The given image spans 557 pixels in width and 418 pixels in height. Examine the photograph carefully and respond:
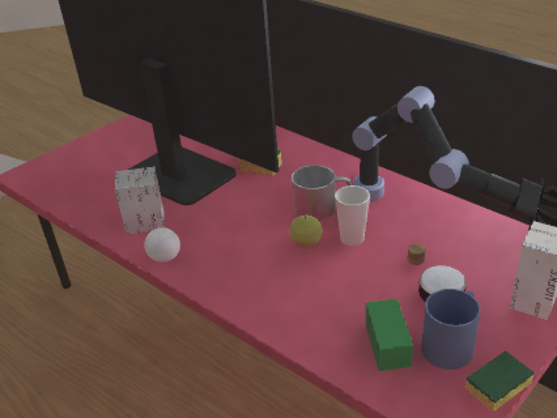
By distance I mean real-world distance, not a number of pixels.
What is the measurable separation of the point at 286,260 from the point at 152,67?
0.481m

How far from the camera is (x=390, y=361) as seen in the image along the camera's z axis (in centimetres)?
108.0

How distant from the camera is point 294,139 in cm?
172.8

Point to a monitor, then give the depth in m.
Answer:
[170,56], 1.422 m

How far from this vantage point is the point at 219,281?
130.3cm

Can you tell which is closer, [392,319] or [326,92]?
[392,319]

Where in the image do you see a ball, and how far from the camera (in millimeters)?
(162, 244), 1319 millimeters

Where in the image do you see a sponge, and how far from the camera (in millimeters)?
(498, 380), 1023 millimeters

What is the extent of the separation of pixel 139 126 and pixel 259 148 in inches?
21.93

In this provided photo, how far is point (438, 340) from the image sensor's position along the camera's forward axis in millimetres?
1057

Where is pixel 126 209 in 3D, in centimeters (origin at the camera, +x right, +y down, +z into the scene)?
(-30.2, 0.3, 140.8)

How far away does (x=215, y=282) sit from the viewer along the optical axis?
4.269 feet

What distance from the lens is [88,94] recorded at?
5.566ft

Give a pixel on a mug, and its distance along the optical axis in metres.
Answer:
(447, 338), 1.046 metres

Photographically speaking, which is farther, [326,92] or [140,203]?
[326,92]

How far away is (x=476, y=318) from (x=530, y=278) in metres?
0.160

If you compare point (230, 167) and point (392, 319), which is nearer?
point (392, 319)

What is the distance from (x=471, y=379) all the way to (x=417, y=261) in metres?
0.315

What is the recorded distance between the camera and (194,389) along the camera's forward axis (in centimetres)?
192.9

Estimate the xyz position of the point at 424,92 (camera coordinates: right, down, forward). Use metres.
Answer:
(0.280, -0.224, 1.305)

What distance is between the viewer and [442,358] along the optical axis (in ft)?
3.524
